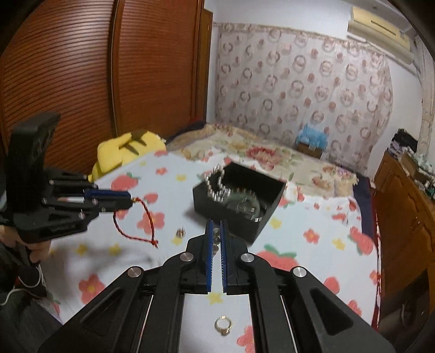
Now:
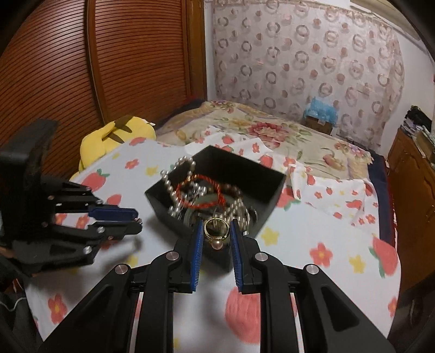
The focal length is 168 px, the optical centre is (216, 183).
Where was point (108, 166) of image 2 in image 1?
[137, 171]
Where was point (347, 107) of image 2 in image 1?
[337, 133]
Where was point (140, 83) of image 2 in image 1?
[152, 100]
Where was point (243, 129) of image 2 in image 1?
[241, 152]
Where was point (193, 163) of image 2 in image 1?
[223, 172]
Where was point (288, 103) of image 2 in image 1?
[281, 129]
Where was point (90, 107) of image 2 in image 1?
[105, 116]
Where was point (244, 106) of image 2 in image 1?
[242, 131]
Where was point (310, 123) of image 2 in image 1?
[301, 148]
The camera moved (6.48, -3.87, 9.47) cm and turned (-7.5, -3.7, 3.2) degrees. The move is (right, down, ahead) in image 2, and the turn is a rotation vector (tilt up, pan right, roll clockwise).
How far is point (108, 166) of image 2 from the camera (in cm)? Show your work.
In image 1: (137, 171)
Lens distortion: too large to triangulate
Depth: about 33.5 cm
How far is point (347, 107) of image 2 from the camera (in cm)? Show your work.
In image 1: (337, 133)
Lens distortion: too large to triangulate
Depth: about 123.6 cm
